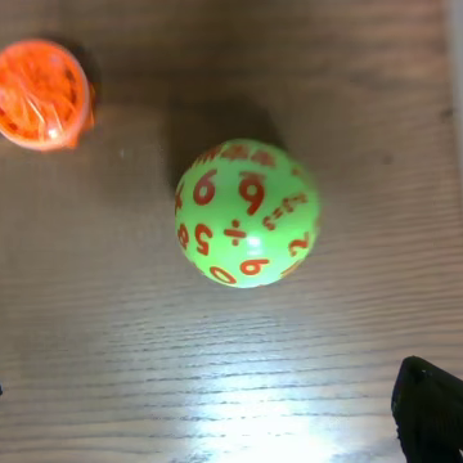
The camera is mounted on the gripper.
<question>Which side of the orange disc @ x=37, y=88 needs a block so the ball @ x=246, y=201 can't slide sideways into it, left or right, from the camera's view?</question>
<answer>right</answer>
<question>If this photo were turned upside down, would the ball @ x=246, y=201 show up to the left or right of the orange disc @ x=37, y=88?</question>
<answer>left</answer>
